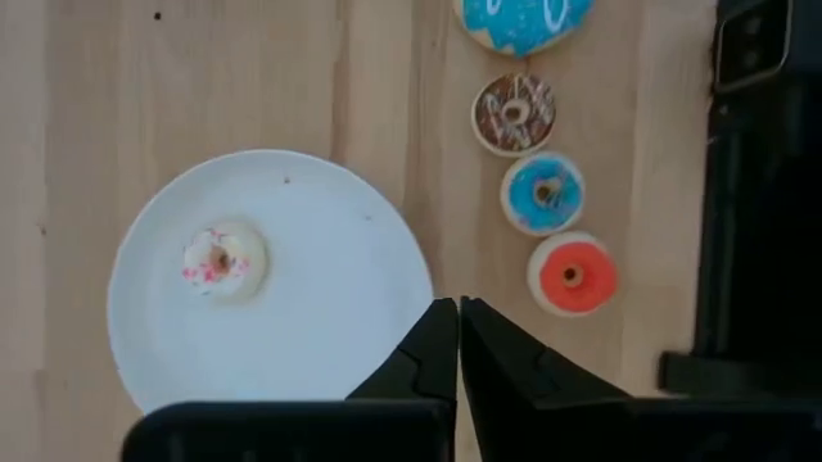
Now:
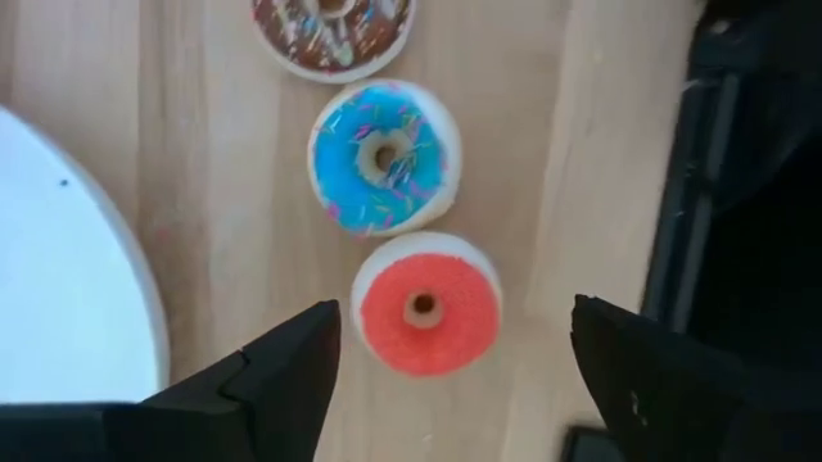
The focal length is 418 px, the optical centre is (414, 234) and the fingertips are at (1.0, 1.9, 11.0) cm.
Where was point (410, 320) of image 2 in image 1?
[564, 282]
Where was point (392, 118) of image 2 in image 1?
[550, 173]
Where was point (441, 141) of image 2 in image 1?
[577, 183]
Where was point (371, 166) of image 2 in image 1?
[537, 197]
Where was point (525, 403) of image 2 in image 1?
[633, 333]
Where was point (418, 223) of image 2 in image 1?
[566, 227]
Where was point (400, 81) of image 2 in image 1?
[552, 152]
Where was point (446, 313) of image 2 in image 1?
[584, 277]
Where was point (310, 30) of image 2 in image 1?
[508, 132]
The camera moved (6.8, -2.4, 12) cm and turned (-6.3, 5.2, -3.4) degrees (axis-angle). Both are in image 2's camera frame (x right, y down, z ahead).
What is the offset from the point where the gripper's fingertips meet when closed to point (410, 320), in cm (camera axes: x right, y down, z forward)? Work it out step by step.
In image 1: (564, 282)
Lens distortion: small
Without the rotation = (564, 282) rotated by (6.3, -5.2, 3.4) degrees = (520, 243)
Shift in x = 520 - 410 = 110 px
Pixels from centre = 520 - 414 = 106 px
Depth = (focal length * move right - pixels from centre * move ahead) / shift = (418 * 6.8 - 106 * 12) / 110 = (2842.4 - 1272) / 110 = 1570.4 / 110 = 14.3 cm
Right of the camera = (x - centre x) * depth / focal length = (410 - 414) * 14.3 / 418 = -0.1 cm
Down from the camera = (y - centre y) * depth / focal length = (320 - 234) * 14.3 / 418 = 2.9 cm
From the fingertips = (right, down, depth) - fingertips = (-0.1, 2.9, 14.3) - (1.0, 1.9, 11.0) = (-1.1, 1.0, 3.3) cm
Between the fingers? no
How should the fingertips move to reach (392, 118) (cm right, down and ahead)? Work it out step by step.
In image 1: (550, 173)
Lens distortion: small
Without the rotation = (550, 173) rotated by (6.3, -5.2, 3.4) degrees = (516, 134)
Shift in x = 516 - 392 = 124 px
Pixels from centre = 516 - 414 = 102 px
Depth = (focal length * move right - pixels from centre * move ahead) / shift = (418 * 6.8 - 102 * 12) / 124 = (2842.4 - 1224) / 124 = 1618.4 / 124 = 13.1 cm
Right of the camera = (x - centre x) * depth / focal length = (392 - 414) * 13.1 / 418 = -0.7 cm
Down from the camera = (y - centre y) * depth / focal length = (118 - 234) * 13.1 / 418 = -3.6 cm
From the fingertips = (right, down, depth) - fingertips = (-0.7, -3.6, 13.1) - (1.0, 1.9, 11.0) = (-1.7, -5.5, 2.1) cm
Between the fingers? no
